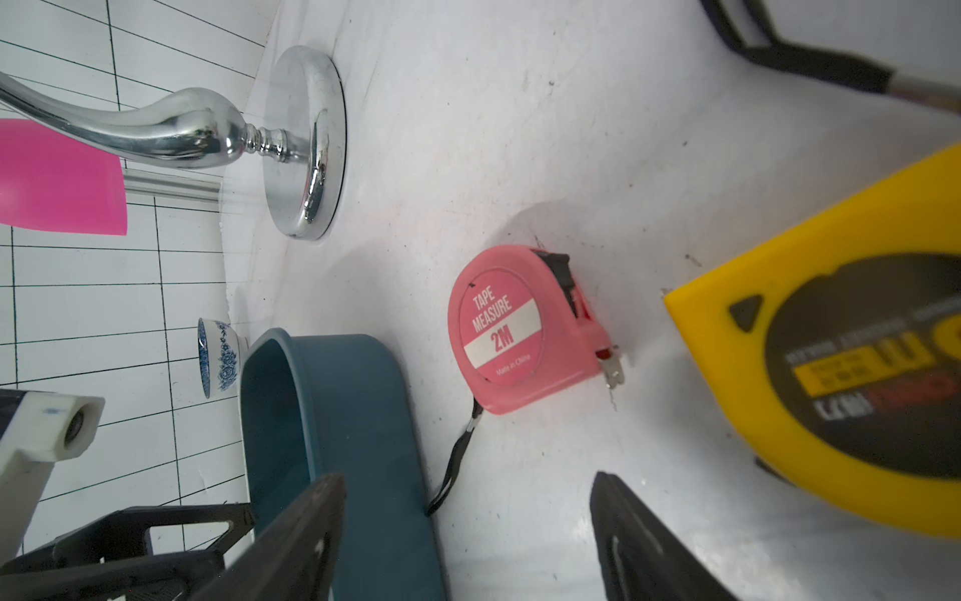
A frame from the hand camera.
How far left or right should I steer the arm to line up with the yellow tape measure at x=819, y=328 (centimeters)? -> Right by 6.6 centimeters
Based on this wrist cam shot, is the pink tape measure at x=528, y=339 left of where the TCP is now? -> No
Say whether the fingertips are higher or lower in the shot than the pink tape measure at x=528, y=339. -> Lower
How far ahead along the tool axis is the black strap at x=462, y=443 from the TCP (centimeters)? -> 6.2 centimeters
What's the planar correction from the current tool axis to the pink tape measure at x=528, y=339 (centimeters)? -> Right by 2.1 centimeters, up by 2.3 centimeters
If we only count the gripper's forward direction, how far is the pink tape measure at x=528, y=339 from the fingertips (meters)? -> 0.038 meters
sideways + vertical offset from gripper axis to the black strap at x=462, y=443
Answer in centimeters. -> Left by 0.4 centimeters, down by 5.0 centimeters
